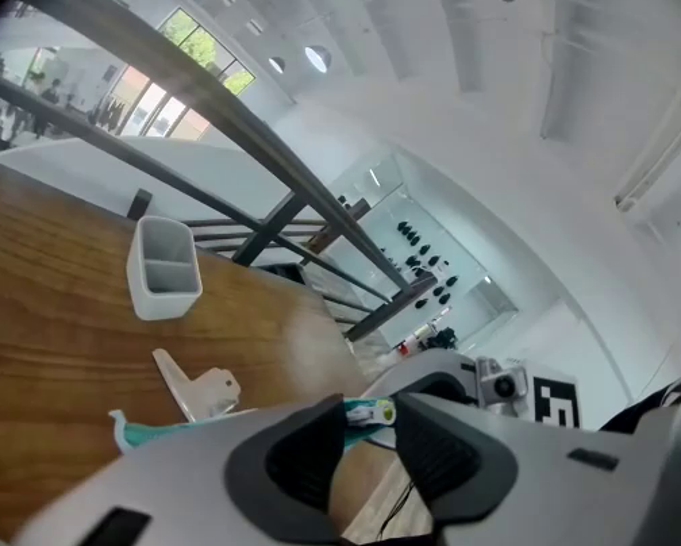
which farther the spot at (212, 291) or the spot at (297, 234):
The spot at (297, 234).
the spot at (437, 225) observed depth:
4.08 metres.
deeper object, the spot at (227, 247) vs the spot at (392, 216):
The spot at (392, 216).
